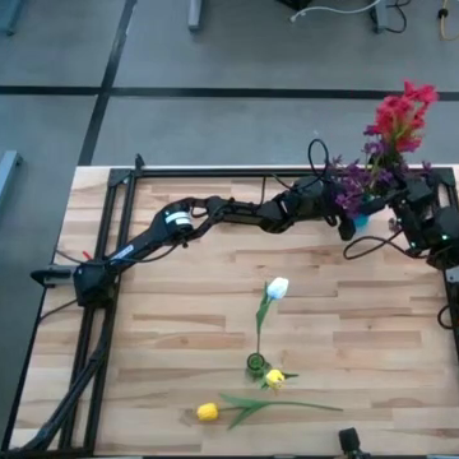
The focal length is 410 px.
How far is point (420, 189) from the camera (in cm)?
80.7
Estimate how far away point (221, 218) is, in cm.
85.5
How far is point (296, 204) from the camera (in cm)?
95.5
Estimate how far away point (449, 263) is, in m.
0.859
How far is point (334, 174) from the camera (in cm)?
103.6
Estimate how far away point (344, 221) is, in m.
0.985
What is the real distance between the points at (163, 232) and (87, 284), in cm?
22.9
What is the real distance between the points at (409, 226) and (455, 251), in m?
0.104
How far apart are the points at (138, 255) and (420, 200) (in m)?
0.597
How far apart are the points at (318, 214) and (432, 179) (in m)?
0.277
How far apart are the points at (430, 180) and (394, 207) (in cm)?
9.4
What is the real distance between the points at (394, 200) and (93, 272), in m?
0.681
